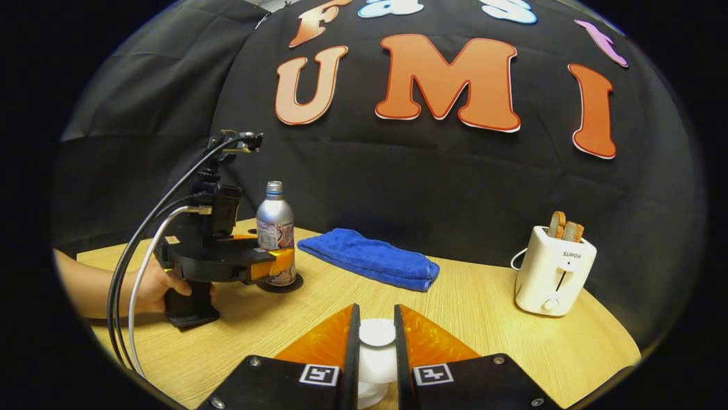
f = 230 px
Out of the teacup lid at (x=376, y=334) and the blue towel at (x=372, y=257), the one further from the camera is the blue towel.
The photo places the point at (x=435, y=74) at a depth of forty-six centimetres.
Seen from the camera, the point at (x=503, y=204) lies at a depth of forty-eight centimetres.
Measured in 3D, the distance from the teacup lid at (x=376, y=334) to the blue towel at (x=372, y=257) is forty centimetres.
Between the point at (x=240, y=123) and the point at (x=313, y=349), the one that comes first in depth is the point at (x=313, y=349).
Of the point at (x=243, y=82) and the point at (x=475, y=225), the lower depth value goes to the point at (x=475, y=225).
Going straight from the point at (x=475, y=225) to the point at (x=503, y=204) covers ten centimetres.
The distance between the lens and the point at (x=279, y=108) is sixty-eight centimetres.
